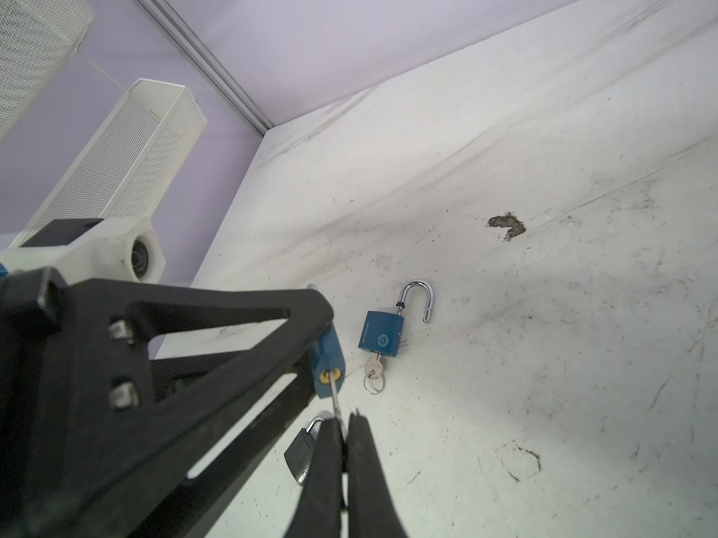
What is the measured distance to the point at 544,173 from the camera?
277 millimetres

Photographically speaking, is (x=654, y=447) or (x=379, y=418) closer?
(x=654, y=447)

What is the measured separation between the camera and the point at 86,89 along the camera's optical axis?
438mm

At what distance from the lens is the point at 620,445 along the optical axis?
0.596ft

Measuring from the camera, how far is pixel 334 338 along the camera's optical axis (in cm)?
10.9

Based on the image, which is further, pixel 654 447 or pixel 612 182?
pixel 612 182

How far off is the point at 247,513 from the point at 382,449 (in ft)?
0.499

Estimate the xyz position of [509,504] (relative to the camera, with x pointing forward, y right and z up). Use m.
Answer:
(0.194, 0.091, -0.135)

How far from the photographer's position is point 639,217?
22.5 centimetres

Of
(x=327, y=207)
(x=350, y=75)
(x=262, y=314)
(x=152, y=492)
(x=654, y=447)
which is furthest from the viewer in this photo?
(x=350, y=75)

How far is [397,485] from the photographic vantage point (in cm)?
23.0

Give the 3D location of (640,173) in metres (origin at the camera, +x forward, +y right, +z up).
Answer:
(0.237, 0.209, 0.067)

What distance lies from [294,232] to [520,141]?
0.976ft

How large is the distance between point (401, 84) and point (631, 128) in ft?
0.986

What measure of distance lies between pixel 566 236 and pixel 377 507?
25.0cm

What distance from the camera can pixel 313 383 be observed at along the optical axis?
4.35 inches

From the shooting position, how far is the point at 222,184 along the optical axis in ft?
2.084
